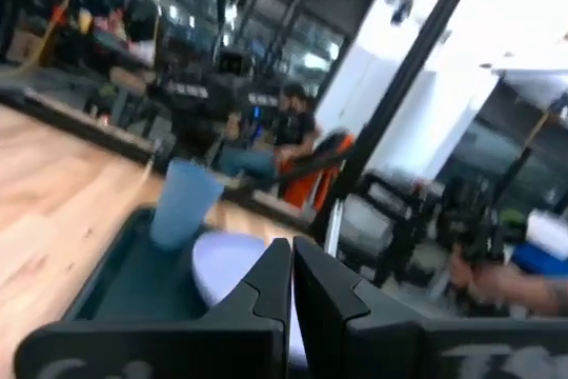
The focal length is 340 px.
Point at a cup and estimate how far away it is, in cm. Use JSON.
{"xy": [194, 188], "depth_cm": 44.5}
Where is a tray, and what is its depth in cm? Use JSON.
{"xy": [140, 288], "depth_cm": 37.7}
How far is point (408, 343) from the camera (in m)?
0.039
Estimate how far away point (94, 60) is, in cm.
404.1
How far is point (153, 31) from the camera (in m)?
3.957
